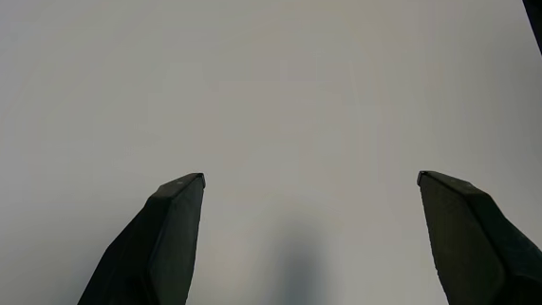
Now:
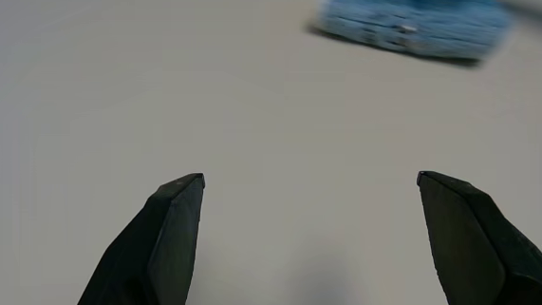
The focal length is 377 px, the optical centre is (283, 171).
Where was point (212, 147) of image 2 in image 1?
[29, 58]
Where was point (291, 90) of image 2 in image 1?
out of view
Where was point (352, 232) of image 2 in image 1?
[209, 139]
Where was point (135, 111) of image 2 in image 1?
out of view
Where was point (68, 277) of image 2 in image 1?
out of view
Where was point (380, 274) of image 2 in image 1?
[240, 177]
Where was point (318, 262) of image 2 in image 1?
[174, 174]
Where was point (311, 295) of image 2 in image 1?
hidden
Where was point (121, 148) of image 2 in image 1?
out of view
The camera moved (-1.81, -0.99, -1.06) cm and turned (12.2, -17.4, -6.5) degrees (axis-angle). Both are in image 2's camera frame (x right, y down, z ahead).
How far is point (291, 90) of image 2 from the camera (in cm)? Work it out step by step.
Same point in image 1: out of view, so can't triangulate
Depth ≈ 32.2 cm
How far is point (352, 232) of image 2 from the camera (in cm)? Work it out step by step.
Same point in image 1: (209, 139)
Lens distortion: small
Without the rotation = (209, 139) rotated by (-12.2, 17.4, 6.5) degrees = (324, 218)
Parallax in x = 324 − 352 = -28 px
Pixels from centre = 324 − 283 = 41 px
Depth = (focal length × move right − pixels from centre × move ahead) ÷ parallax = (377 × (-1.81) − 41 × (-1.06)) ÷ (-28) = (-682.37 − (-43.46)) ÷ (-28) = -638.91 ÷ (-28) = 22.8 cm
